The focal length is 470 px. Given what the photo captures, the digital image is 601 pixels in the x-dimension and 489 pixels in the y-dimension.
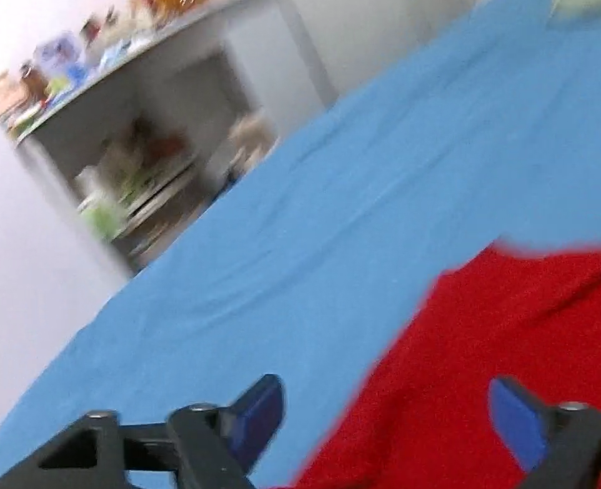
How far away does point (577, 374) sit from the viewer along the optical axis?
228 millimetres

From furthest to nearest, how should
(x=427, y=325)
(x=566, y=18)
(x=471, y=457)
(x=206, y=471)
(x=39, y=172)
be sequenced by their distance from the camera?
(x=39, y=172), (x=566, y=18), (x=427, y=325), (x=471, y=457), (x=206, y=471)

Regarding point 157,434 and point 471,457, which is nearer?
point 157,434

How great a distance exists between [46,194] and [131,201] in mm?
247

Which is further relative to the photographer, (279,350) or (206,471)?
(279,350)

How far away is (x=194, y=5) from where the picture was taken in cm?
95.1

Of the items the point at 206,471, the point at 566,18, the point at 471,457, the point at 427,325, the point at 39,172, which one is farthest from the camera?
the point at 39,172

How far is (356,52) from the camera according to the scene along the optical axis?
4.357 feet

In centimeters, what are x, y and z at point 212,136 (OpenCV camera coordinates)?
(-26.7, -32.1, 134.3)

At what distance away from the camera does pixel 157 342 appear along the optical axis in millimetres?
503

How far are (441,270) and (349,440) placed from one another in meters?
0.187

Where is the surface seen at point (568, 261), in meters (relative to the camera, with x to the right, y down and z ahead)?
(0.191, 0.008, 0.294)

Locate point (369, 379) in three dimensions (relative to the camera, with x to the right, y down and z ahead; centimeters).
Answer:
(4.6, 9.3, 30.9)

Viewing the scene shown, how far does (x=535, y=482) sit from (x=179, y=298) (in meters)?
0.537

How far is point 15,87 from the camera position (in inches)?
40.40

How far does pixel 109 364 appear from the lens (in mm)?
504

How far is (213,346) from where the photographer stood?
1.494 ft

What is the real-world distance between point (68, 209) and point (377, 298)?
3.378 feet

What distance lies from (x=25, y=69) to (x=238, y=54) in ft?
1.957

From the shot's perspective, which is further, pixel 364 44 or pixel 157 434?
pixel 364 44

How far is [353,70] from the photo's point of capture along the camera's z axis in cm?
131.5

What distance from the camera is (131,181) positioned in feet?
3.795

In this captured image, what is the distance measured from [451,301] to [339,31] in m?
1.162
